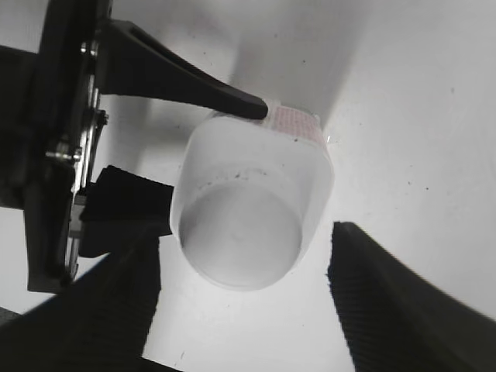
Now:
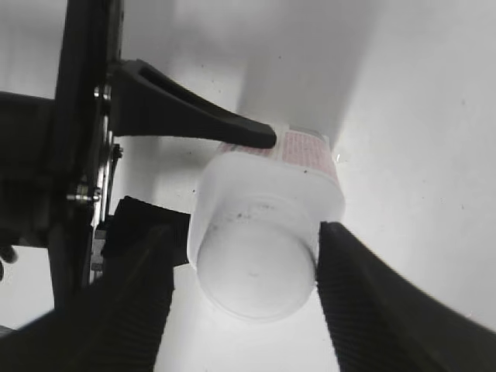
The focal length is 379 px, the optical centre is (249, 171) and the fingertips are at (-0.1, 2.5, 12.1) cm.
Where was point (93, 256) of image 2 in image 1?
[71, 223]
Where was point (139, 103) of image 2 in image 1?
[128, 61]
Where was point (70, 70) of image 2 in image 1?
[56, 22]
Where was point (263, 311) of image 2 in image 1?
[247, 279]
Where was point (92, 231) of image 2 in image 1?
[72, 196]
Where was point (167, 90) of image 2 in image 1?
[159, 51]
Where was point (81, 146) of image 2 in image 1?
[64, 102]
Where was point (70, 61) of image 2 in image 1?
[57, 13]
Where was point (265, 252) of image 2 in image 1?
[251, 217]
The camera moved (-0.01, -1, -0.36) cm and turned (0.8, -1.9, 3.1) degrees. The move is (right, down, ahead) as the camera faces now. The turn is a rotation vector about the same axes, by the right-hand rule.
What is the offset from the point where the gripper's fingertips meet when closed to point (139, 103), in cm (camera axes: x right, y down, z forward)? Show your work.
In image 1: (128, 61)
Lens distortion: small
With the camera's turn undone = (128, 61) rotated by (-0.8, 1.9, -3.1) degrees = (137, 74)
Parallax in y = 74 − 103 = -29 px
Pixels from centre = 74 − 171 = -97 px
Depth = (focal length × move down − pixels from centre × move ahead) / parallax = (379 × (-1) − (-97) × (-0.36)) / (-29) = (-379 − 34.92) / (-29) = -413.92 / (-29) = 14.3 cm
Right of the camera = (x − centre x) × depth / focal length = (139 − 249) × 14.3 / 379 = -4.2 cm
Down from the camera = (y − centre y) × depth / focal length = (103 − 171) × 14.3 / 379 = -2.6 cm
From the fingertips = (right, down, depth) − fingertips = (-4.2, -2.6, 14.3) − (-0.1, 2.5, 12.1) = (-4.1, -5.1, 2.2) cm
Between the fingers? no
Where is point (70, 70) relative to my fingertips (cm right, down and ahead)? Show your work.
In image 1: (56, 22)
Lens distortion: small
With the camera's turn undone = (56, 22) rotated by (-0.8, 1.9, -3.1) degrees = (65, 41)
Parallax in y = 41 − 70 = -29 px
Pixels from centre = 41 − 171 = -130 px
Depth = (focal length × move down − pixels from centre × move ahead) / parallax = (379 × (-1) − (-130) × (-0.36)) / (-29) = (-379 − 46.8) / (-29) = -425.8 / (-29) = 14.7 cm
Right of the camera = (x − centre x) × depth / focal length = (70 − 249) × 14.7 / 379 = -6.9 cm
Down from the camera = (y − centre y) × depth / focal length = (70 − 171) × 14.7 / 379 = -3.9 cm
From the fingertips = (right, down, depth) − fingertips = (-6.9, -3.9, 14.7) − (-0.1, 2.5, 12.1) = (-6.8, -6.4, 2.6) cm
Between the fingers? no
